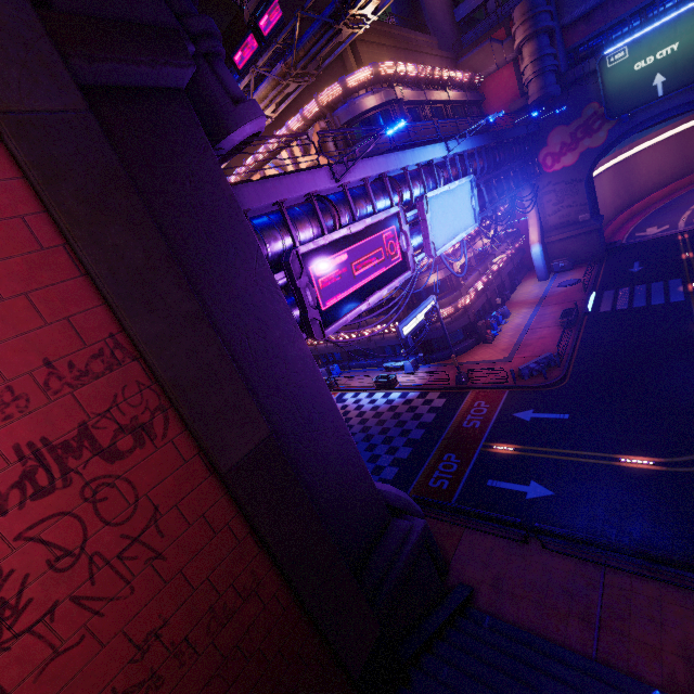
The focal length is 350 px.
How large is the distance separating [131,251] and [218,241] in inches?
102

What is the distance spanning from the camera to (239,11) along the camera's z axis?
212ft

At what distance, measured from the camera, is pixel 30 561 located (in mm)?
4688

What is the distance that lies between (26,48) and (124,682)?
9441 mm

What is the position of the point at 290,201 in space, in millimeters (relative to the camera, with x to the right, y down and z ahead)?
(-2035, -5215, 12406)

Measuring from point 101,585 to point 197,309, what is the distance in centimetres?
450

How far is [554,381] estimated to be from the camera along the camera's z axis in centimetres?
2208

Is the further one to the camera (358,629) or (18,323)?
(358,629)

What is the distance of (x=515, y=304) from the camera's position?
120 feet

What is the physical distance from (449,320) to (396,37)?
2560cm

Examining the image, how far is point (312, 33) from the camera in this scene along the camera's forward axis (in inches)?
795

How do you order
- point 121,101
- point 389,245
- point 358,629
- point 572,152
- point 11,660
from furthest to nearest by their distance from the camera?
point 572,152
point 389,245
point 358,629
point 121,101
point 11,660

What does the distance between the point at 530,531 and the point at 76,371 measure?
1624 centimetres

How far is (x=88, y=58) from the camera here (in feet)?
20.6

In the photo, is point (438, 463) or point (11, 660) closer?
point (11, 660)

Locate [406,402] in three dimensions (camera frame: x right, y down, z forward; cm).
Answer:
(470, 445, 2762)

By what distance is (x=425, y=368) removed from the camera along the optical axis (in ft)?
103

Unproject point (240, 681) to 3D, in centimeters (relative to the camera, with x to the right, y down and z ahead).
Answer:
(-201, 629, 652)

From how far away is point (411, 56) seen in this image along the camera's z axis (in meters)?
31.8

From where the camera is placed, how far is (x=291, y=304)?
12.2 m

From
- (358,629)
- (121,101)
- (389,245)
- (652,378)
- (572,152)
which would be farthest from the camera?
(572,152)

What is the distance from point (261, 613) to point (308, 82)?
2937 centimetres

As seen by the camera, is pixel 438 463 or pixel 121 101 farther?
pixel 438 463
